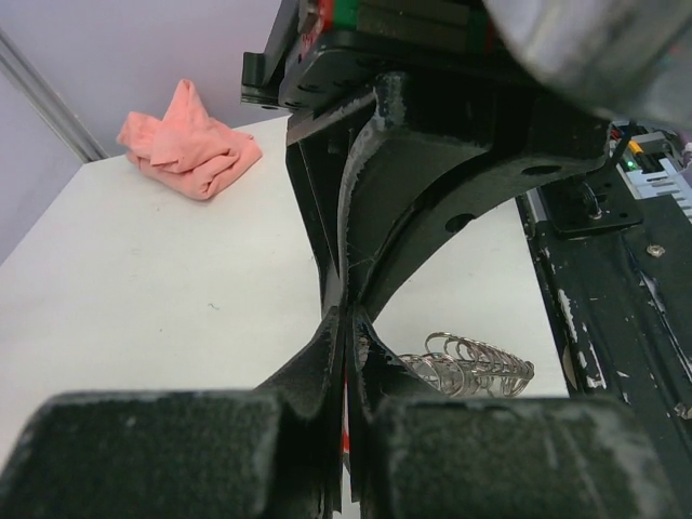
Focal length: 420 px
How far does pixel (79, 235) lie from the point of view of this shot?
about 0.60 m
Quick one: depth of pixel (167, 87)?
about 0.70 m
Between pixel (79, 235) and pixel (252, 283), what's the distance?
about 0.33 m
